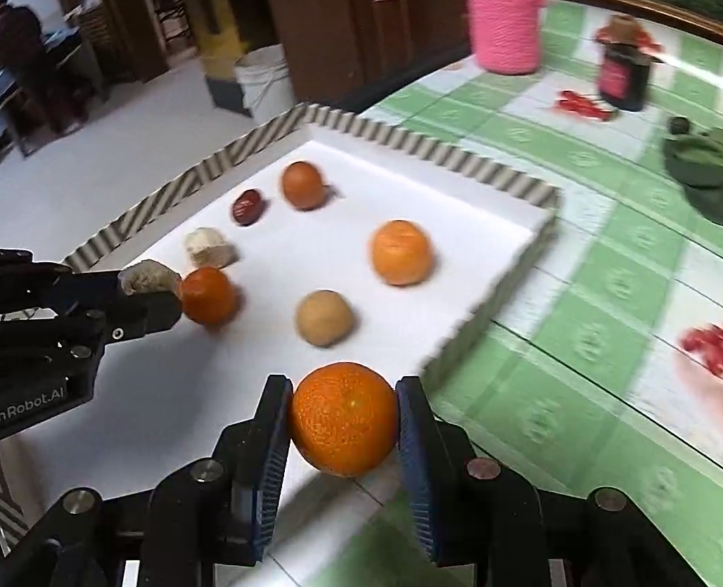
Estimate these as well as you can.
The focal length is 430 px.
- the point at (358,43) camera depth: 129.9 cm.
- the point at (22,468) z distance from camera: 17.4 cm.
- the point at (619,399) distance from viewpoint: 17.6 cm.
